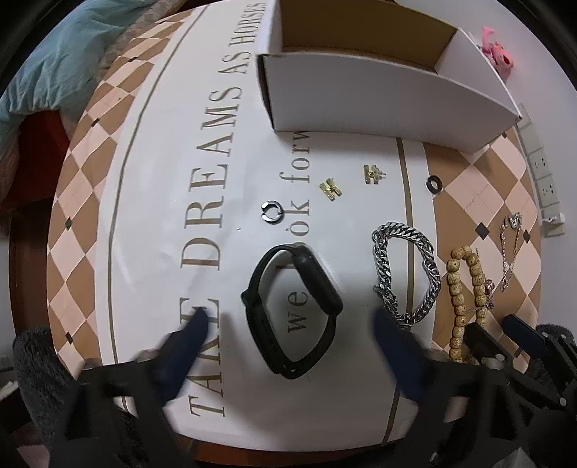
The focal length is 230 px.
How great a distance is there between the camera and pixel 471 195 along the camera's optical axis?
130 millimetres

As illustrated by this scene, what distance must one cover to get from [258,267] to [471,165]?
0.18 meters

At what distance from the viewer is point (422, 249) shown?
0.398ft

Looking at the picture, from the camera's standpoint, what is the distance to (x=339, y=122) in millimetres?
135

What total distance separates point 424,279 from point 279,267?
9.2 centimetres

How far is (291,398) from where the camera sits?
113mm

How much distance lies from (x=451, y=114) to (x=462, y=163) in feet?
0.17

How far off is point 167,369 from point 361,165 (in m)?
0.15

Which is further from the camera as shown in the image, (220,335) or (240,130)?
(240,130)

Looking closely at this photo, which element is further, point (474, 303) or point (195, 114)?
point (195, 114)

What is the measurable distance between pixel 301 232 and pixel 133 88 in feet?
0.81

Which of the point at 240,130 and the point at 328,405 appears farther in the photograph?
the point at 240,130

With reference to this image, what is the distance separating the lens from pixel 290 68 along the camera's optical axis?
91 mm

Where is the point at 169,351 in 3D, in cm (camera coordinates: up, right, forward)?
(-4.8, -5.0, 7.5)

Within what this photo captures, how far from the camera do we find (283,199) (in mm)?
134

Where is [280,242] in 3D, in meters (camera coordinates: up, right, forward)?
(-0.005, -0.004, 0.130)

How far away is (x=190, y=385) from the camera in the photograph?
11.6cm

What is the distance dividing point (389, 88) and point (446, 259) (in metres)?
0.11

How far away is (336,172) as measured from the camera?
136mm

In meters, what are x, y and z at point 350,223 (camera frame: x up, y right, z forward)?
(0.007, 0.037, 0.130)

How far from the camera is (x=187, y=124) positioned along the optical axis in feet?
0.49
